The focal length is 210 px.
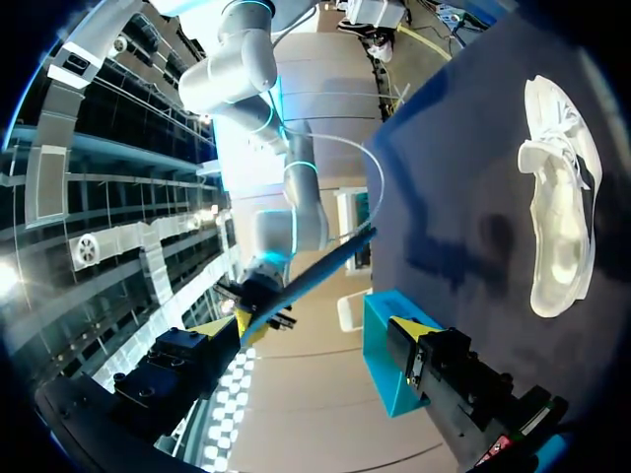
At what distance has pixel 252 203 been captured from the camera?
2.27 m

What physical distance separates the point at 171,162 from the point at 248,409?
19.436 feet

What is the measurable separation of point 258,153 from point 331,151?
799mm

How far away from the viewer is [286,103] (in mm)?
1839

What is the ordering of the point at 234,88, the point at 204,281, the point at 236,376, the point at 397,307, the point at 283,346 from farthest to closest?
the point at 204,281 → the point at 236,376 → the point at 283,346 → the point at 397,307 → the point at 234,88

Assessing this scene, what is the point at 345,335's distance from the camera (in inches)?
94.43

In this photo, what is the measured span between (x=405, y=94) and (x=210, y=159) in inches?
282.23

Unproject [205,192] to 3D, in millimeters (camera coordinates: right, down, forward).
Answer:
(-3830, -1729, 6552)

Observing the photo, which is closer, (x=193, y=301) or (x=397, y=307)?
(x=397, y=307)

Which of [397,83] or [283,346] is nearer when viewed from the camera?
[397,83]

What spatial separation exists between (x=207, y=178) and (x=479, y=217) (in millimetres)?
7795

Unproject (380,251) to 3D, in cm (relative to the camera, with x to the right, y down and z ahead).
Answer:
(30.4, 4.7, 92.1)

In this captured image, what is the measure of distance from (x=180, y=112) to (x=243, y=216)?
577.3cm

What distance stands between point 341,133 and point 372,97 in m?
0.62

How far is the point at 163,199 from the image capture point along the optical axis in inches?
188.79

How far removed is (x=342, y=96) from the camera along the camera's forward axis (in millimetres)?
1866

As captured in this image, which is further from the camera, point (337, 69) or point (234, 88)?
point (337, 69)

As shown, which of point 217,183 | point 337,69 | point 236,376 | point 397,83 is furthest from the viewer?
point 217,183

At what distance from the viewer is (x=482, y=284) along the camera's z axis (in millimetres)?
310

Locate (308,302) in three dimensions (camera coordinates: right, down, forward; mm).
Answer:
(-75, 823, 2750)

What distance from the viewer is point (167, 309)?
13.586 feet

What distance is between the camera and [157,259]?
406.8 cm

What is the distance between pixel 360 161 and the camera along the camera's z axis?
2.13 m
